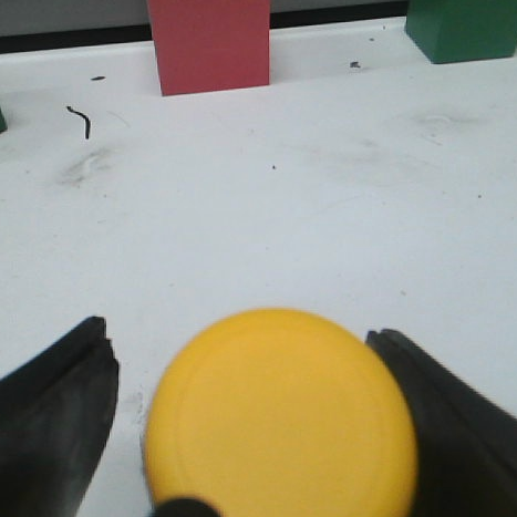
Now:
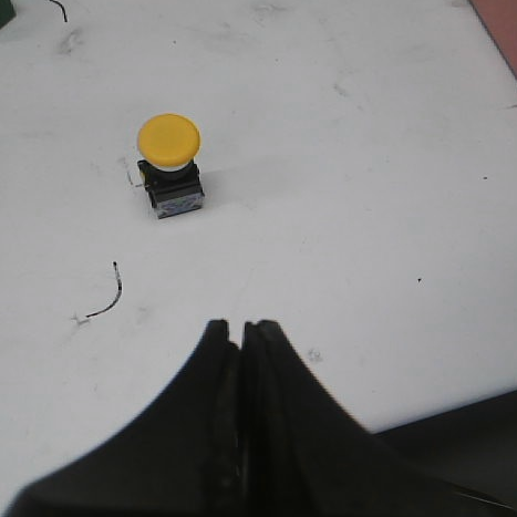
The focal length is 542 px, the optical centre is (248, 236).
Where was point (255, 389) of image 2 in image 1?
on the gripper
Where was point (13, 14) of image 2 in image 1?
[2, 128]
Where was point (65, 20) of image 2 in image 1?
[86, 137]
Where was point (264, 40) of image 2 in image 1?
[444, 164]
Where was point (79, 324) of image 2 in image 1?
out of view
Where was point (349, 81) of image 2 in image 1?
out of view
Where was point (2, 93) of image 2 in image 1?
out of view
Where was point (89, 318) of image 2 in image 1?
out of view
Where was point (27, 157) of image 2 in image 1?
out of view
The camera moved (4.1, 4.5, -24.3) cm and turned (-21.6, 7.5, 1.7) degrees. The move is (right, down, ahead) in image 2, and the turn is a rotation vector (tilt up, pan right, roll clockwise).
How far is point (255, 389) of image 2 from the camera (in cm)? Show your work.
In image 1: it moves with the camera, so can't triangulate
Depth ≈ 10.3 cm
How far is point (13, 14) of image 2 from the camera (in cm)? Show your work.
In image 1: (2, 128)
Lens distortion: small
Without the rotation = (2, 128) rotated by (21.6, -7.5, -1.7) degrees = (-151, -124)
Disparity in x = -151 - 13 = -164 px
Pixels from centre = -151 - 248 = -399 px
Depth = (focal length * move right - pixels from centre * move ahead) / disparity = (542 * 4.1 - (-399) * (-24.3)) / (-164) = (2222.2 - 9695.7) / (-164) = -7473.5 / (-164) = 45.6 cm
